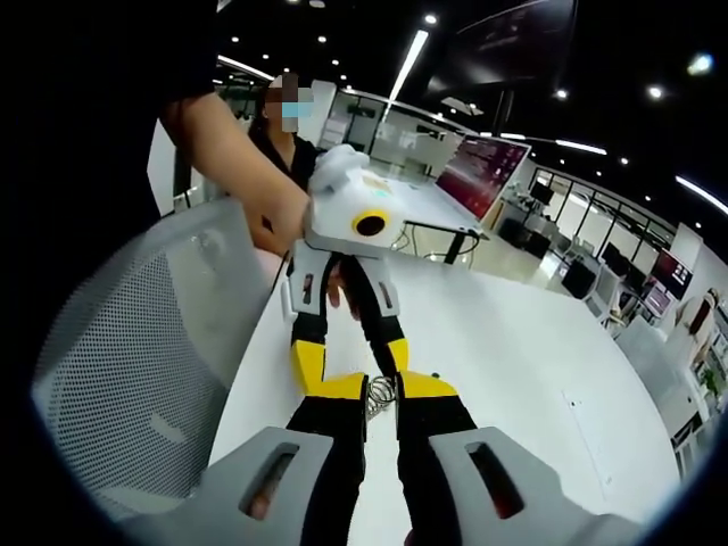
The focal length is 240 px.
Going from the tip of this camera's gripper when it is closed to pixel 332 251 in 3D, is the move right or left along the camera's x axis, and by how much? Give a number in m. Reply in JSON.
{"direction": "left", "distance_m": 0.039}

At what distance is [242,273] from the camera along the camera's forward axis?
320 millimetres

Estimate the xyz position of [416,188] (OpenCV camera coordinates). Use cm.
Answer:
(14.1, -26.1, 73.5)

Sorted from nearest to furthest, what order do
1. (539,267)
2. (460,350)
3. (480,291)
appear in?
(460,350) < (480,291) < (539,267)

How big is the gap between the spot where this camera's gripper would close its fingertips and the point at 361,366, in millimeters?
204

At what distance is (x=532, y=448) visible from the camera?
22.5cm

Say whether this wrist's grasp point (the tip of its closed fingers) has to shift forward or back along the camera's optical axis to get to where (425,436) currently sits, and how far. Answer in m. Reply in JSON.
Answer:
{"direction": "back", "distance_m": 0.064}

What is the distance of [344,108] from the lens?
15.520ft

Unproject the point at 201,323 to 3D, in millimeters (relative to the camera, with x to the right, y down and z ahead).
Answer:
(-201, 63, 229)

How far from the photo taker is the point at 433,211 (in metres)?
0.565

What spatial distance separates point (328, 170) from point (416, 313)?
0.343 m

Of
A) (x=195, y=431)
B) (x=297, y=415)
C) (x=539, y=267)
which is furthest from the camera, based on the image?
(x=539, y=267)

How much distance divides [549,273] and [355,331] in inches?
182.70

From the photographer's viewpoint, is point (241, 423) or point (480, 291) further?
point (480, 291)

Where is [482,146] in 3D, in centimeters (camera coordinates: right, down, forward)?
(31.7, -35.6, 58.1)

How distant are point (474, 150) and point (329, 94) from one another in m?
5.495

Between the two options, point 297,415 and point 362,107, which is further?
point 362,107

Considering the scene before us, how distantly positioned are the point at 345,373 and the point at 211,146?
1.131ft

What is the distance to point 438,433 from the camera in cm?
6.2

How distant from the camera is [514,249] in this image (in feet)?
13.479

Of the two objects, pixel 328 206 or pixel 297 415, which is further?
pixel 328 206

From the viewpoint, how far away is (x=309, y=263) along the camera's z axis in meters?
0.194

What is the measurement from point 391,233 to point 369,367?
207mm

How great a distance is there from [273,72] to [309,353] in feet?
19.953

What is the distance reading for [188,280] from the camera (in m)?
0.216

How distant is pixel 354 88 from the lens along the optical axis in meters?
4.460

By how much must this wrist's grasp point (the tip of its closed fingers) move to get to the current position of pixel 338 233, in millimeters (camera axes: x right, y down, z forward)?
(-31, -90, 62)
